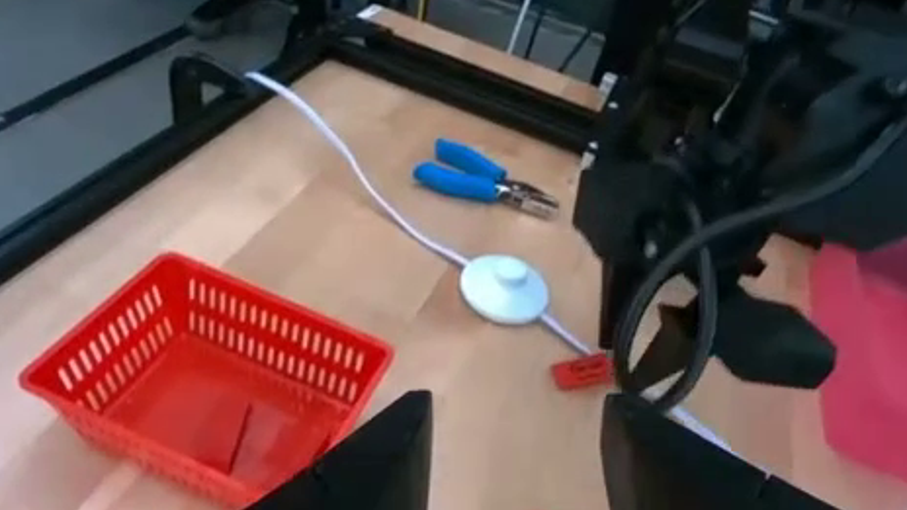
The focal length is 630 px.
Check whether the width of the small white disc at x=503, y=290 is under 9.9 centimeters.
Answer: Yes
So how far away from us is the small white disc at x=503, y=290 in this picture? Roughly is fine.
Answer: Approx. 49 centimeters
